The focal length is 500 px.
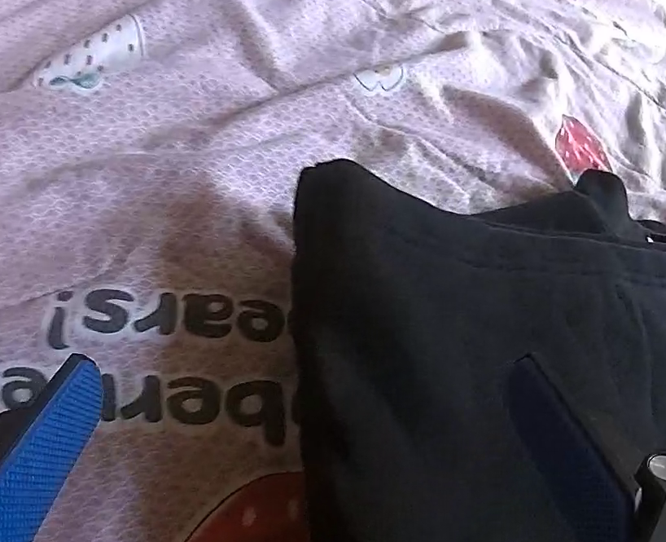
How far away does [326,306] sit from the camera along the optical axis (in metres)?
0.16

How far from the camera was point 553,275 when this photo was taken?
20.2 centimetres

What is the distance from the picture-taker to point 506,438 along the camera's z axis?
155 millimetres

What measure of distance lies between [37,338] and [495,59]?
30.5cm

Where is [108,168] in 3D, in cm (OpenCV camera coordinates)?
(-8.8, -4.0, 18.2)

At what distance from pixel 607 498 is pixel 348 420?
0.09 m

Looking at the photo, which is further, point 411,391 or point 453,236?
point 453,236

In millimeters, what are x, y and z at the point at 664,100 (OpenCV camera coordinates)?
(306, -146, 367)

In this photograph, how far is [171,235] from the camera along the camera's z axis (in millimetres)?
178

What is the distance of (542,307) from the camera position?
0.629 ft

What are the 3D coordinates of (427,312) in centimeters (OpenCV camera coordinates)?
(3.1, 1.4, 16.5)

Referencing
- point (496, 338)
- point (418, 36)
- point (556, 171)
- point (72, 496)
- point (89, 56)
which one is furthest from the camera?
point (418, 36)

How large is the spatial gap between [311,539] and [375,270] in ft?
0.30

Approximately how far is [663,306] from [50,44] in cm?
33.1

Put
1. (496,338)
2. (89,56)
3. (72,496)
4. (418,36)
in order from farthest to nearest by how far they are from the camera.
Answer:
(418,36) → (89,56) → (496,338) → (72,496)

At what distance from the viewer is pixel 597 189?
22.8 centimetres

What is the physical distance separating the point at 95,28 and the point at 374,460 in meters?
0.24

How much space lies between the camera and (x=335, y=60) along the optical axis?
0.25m

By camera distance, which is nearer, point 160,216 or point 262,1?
point 160,216

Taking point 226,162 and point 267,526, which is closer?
point 267,526

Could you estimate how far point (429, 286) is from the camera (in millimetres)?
171

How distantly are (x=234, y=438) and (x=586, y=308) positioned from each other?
5.90 inches

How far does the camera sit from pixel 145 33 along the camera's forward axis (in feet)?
0.73
